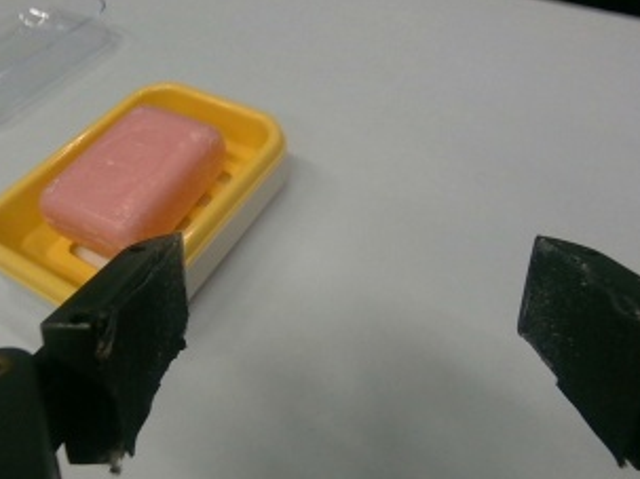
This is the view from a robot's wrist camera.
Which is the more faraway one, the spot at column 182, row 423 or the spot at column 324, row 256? The spot at column 324, row 256
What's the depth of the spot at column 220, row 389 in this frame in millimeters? 183 millimetres
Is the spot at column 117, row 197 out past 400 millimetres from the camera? No
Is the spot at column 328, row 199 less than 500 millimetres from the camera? Yes
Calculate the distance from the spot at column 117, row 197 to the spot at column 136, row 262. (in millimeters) 120 millimetres
